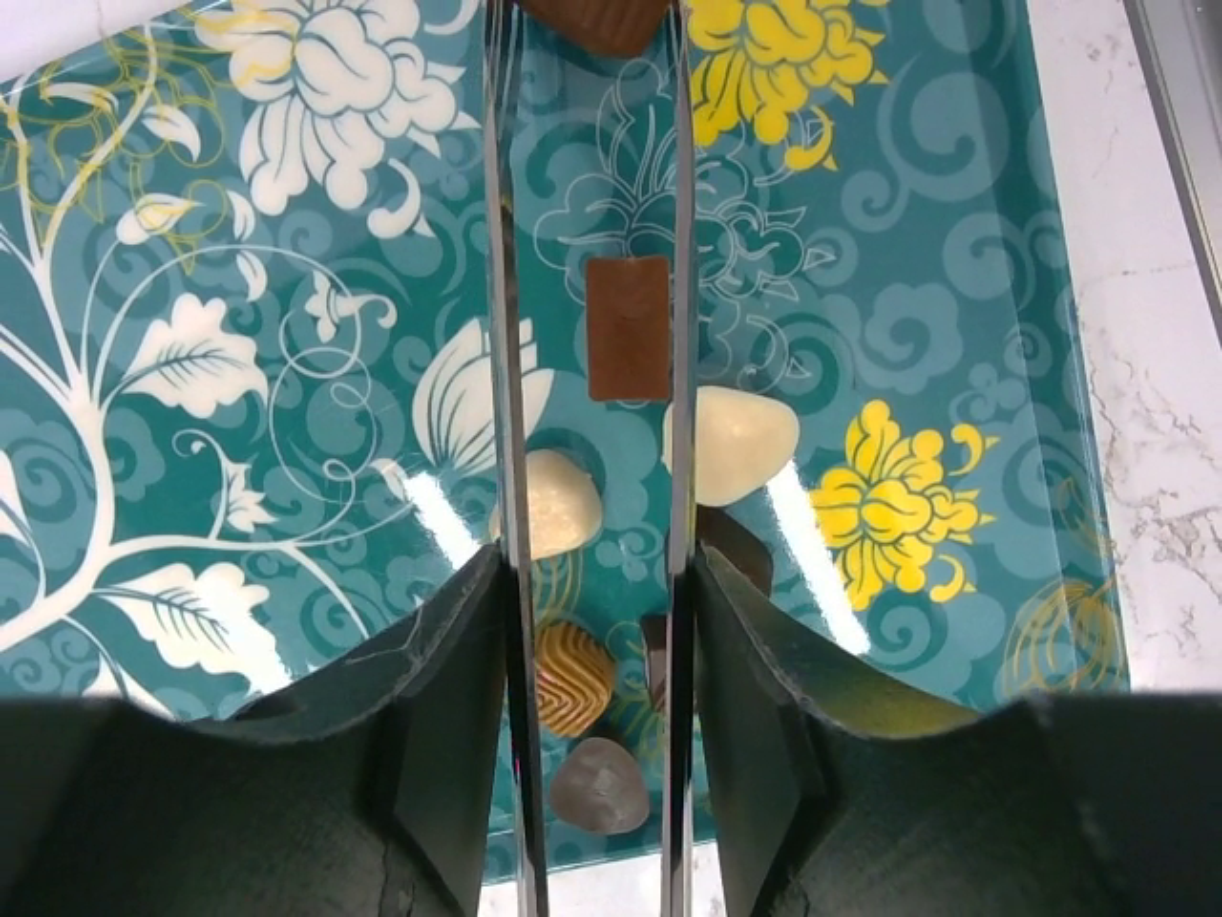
- Give me the depth of the brown chocolate located at column 625, row 287. [centimeters] Digits only.
= 18.3
- Would you mind estimating how wide the brown chocolate located at column 625, row 287 is? [centimeters] Digits only.
= 2.0
- How long is the brown chocolate located at column 625, row 287 please? [centimeters] Digits only.
= 3.5
